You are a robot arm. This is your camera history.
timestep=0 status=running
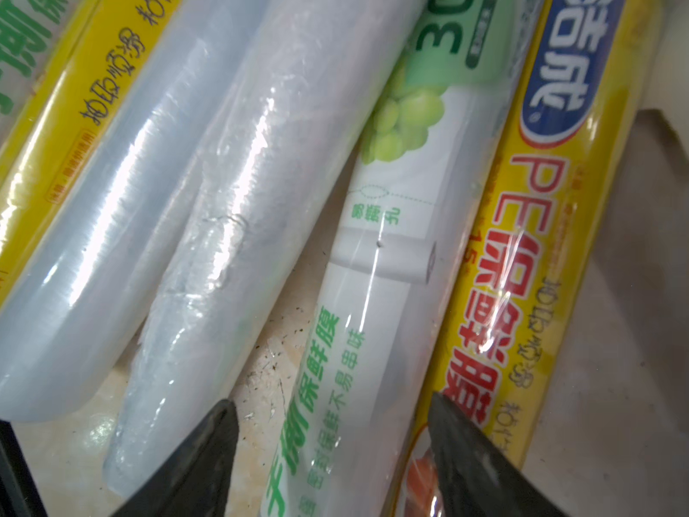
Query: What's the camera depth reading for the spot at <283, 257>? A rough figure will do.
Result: Around 104 mm
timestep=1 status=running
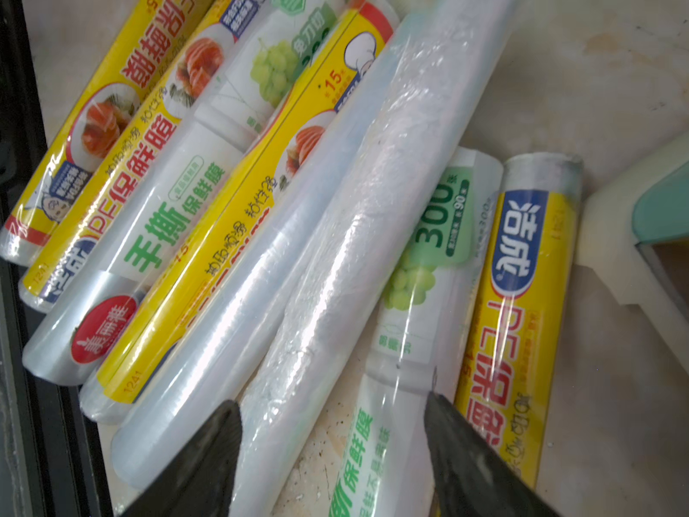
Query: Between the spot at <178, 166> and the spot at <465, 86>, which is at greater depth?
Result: The spot at <178, 166>
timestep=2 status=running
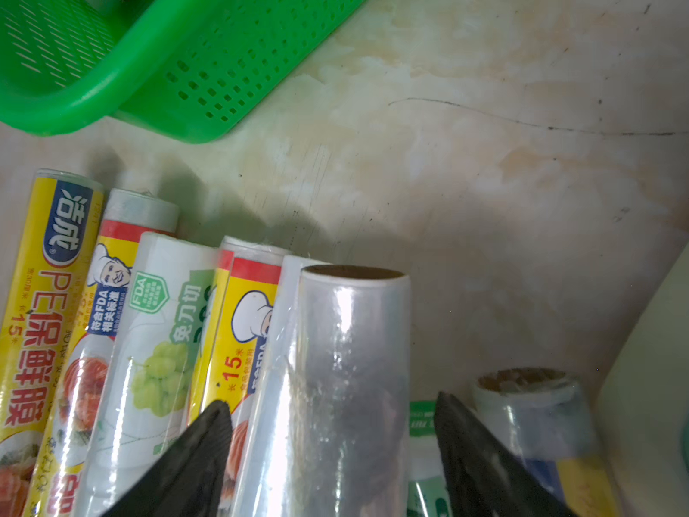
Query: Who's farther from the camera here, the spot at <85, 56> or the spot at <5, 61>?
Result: The spot at <85, 56>
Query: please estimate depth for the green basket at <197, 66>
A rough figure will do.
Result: Around 135 mm
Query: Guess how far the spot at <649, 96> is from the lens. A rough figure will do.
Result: Around 144 mm
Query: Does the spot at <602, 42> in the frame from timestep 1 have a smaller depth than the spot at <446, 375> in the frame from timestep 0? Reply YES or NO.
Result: NO
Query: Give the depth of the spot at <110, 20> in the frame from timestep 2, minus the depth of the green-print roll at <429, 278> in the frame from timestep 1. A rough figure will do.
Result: 68 mm
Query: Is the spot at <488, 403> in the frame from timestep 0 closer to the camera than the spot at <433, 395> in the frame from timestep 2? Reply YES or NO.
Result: YES
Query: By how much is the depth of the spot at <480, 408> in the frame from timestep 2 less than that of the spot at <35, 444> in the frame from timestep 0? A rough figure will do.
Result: 38 mm
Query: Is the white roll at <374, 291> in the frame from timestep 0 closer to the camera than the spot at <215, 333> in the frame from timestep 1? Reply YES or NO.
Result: YES
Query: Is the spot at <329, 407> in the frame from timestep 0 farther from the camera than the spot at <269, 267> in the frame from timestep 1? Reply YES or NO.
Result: NO
